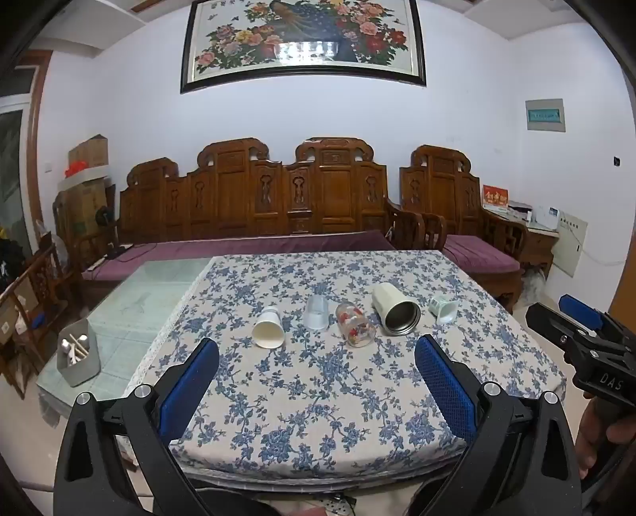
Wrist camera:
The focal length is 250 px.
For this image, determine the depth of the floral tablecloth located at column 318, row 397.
38.6 cm
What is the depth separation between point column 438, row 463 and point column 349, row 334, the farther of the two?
23.8 cm
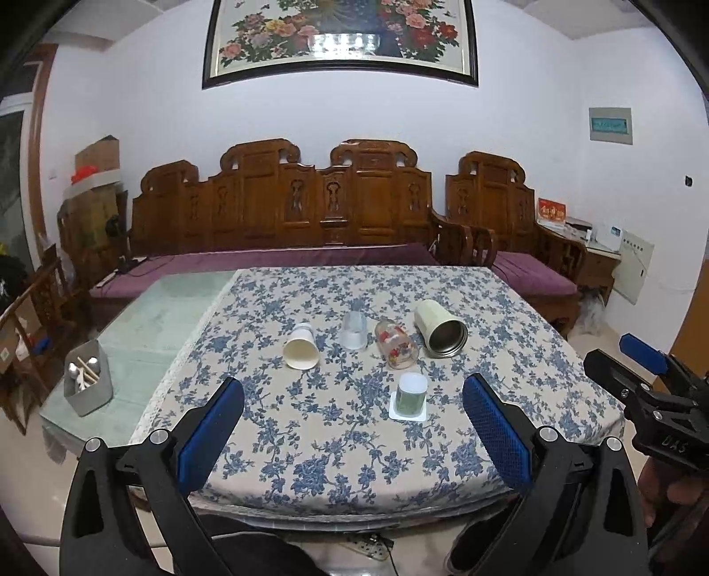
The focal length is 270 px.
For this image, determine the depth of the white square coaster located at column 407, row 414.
41.1 cm
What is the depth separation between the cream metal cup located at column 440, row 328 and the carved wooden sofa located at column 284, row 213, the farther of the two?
97.9 cm
